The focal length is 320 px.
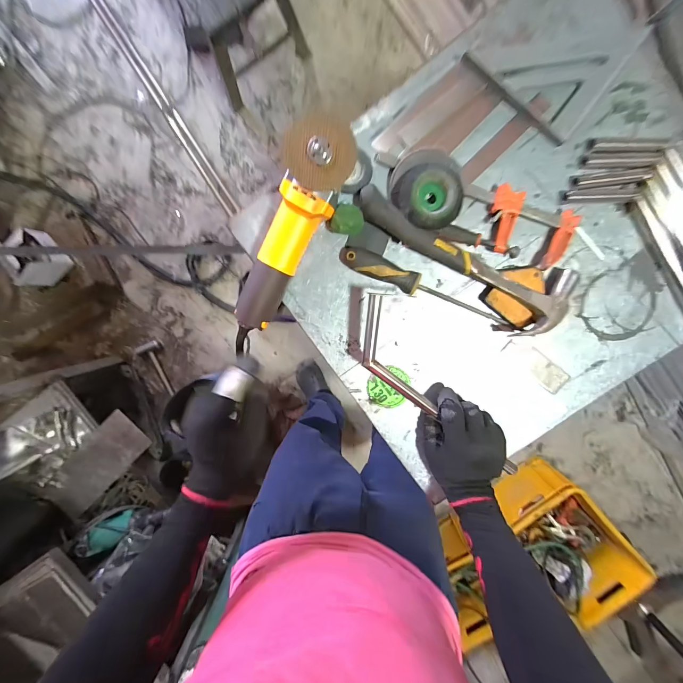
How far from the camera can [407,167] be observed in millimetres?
437

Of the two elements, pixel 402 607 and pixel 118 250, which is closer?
pixel 402 607

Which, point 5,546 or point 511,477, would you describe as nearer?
point 5,546

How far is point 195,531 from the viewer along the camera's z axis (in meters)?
0.391

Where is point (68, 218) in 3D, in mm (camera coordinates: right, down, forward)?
(-1087, -491, 1283)

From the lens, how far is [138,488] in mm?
1063

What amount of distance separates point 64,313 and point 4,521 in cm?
79.6

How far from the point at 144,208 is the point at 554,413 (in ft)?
5.130

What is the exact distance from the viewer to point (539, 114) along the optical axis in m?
0.443

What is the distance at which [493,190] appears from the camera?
1.514 ft

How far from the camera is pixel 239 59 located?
49.19 inches

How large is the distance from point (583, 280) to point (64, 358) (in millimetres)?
1845

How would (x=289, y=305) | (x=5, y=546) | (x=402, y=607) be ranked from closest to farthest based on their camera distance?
(x=402, y=607), (x=289, y=305), (x=5, y=546)

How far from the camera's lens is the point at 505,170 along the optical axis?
0.463 m

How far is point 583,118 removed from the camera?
43.8 centimetres

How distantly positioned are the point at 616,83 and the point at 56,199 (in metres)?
1.833

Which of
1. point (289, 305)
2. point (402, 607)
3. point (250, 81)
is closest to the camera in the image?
point (402, 607)

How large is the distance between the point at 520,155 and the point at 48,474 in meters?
1.497

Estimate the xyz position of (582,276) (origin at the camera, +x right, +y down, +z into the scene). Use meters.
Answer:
(0.357, -0.096, 0.476)

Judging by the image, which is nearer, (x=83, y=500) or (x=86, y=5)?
(x=83, y=500)

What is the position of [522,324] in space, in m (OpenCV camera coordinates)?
(0.269, -0.025, 0.479)

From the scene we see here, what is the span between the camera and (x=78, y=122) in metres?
1.285

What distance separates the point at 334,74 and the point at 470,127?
3.839 ft
